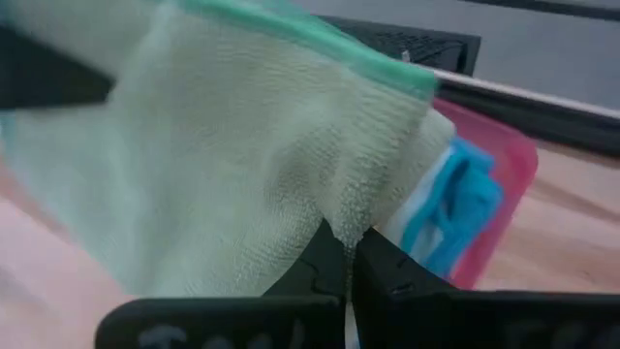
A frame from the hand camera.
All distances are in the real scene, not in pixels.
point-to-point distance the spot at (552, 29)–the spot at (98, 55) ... 69 in.
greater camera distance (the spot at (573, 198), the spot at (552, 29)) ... The spot at (552, 29).
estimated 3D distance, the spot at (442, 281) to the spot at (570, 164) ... 9 in.
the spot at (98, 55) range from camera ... 6 in.
